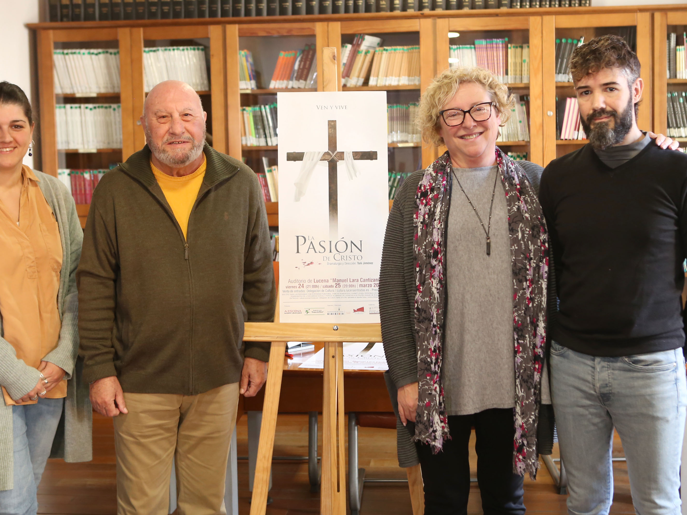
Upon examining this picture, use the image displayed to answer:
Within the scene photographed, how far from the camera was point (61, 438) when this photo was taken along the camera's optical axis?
2.03 metres

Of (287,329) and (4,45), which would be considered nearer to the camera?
(287,329)

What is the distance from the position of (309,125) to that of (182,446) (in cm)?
101

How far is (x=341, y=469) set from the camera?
1983mm

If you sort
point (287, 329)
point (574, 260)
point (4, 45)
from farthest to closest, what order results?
point (4, 45) > point (287, 329) > point (574, 260)

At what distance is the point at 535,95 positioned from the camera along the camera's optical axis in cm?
396

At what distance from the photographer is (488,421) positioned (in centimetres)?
176

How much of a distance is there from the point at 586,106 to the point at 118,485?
1629 mm

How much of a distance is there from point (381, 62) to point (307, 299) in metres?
2.35

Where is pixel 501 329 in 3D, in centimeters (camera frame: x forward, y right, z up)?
(170, 39, -18)

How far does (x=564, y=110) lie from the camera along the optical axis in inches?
157

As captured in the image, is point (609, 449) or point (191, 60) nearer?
point (609, 449)

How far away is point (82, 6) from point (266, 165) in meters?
1.45

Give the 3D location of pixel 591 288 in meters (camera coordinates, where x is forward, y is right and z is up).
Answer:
(1.63, 0.59, -0.07)

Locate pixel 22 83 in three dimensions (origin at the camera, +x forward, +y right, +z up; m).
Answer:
(3.97, -1.92, 1.04)

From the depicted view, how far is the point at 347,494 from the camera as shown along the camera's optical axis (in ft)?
9.42

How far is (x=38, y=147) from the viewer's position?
420 centimetres

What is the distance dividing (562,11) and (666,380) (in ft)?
9.45

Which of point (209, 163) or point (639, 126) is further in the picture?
point (639, 126)

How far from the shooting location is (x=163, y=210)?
72.6 inches

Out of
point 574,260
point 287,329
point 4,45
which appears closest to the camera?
point 574,260

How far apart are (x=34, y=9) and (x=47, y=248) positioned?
2861mm

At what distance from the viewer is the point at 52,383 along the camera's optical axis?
1859 mm
